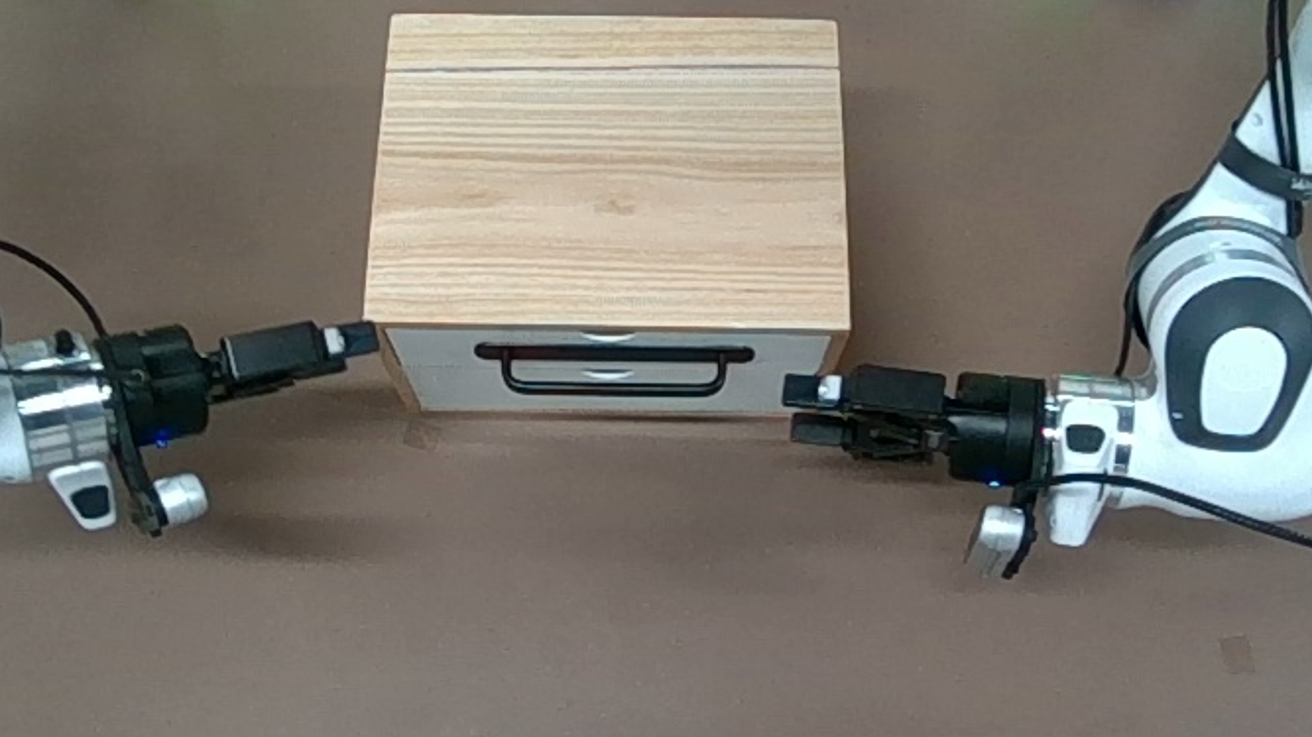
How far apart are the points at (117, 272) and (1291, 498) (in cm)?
95.9
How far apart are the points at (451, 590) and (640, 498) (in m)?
0.176
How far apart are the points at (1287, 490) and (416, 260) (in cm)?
59.6
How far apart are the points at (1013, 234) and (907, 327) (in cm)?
13.5
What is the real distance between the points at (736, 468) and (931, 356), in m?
0.204
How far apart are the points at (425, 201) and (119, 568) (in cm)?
41.7
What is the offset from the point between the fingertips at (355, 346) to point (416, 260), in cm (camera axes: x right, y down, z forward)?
3.9, -6.4, 2.3
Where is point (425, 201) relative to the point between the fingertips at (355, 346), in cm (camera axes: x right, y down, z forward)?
4.4, -10.9, 3.8
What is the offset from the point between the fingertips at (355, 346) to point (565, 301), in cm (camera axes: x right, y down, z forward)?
14.8, -3.3, 1.3
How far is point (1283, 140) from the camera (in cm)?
80.7
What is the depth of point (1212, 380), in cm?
76.2
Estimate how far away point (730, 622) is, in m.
1.058
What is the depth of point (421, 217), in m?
0.937
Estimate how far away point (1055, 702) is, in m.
1.033
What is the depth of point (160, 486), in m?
0.786
